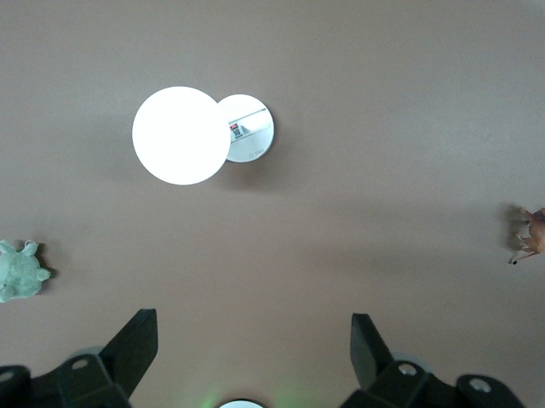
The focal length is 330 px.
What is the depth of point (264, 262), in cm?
65.4
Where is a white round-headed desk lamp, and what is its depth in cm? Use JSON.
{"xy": [180, 136], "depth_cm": 39.8}
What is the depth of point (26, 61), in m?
0.601
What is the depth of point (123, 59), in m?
0.597
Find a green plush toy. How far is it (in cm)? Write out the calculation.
Pixel: (19, 272)
Edge pixels: (25, 241), (25, 297)
Span in the image = 297 - 241 = 56 px
Actual span ≈ 11.1 cm
Distance from the camera = focal length · actual span / span in the image = 330 · 11.1 / 56 = 65.4 cm
